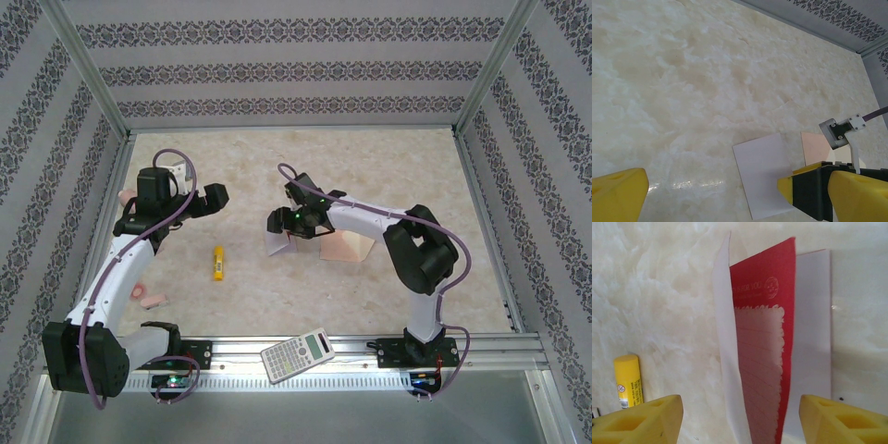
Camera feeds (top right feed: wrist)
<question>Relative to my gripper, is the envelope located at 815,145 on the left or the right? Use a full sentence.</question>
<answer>Horizontally, the envelope located at 815,145 is offset from the gripper to the right.</answer>
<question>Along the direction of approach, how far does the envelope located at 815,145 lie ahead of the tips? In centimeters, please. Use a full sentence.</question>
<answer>Along the gripper's pointing direction, the envelope located at 815,145 lies ahead of the fingertips by 28.5 cm.</answer>
